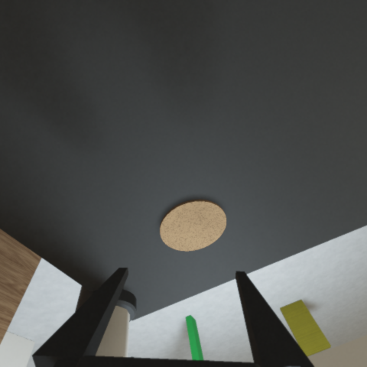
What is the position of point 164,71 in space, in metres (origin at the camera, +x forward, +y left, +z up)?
(0.166, 0.015, 0.091)

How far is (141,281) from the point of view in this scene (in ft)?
1.03

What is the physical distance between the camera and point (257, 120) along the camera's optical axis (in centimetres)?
20.2

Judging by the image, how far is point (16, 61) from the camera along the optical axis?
0.15 metres

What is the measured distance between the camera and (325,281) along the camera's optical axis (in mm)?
1834

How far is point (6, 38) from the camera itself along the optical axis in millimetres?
141

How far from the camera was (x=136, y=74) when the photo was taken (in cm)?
16.4

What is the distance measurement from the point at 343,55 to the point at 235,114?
10.9 cm

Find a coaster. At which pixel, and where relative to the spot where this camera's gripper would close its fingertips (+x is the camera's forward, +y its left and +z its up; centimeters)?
(192, 225), offset (9.5, -1.4, 1.9)

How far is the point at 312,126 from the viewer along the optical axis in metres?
0.22

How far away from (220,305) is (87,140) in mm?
1924

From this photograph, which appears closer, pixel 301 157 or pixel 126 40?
pixel 126 40

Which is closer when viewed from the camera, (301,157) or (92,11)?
(92,11)

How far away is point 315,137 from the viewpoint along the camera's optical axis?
225 mm

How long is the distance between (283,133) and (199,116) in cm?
9.6

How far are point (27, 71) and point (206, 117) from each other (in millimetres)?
142

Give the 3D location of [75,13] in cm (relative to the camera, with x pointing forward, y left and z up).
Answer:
(13.9, 7.2, 11.5)
